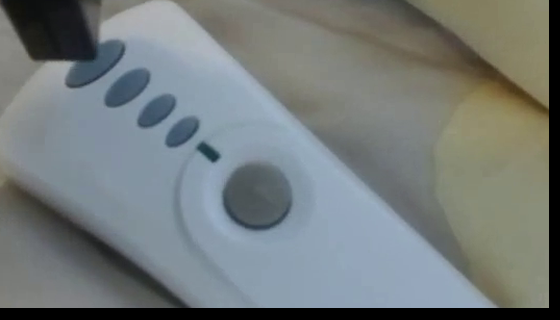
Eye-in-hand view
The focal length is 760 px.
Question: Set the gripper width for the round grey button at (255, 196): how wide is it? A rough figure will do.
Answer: 15 millimetres

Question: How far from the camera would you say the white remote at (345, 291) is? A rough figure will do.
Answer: 158 millimetres

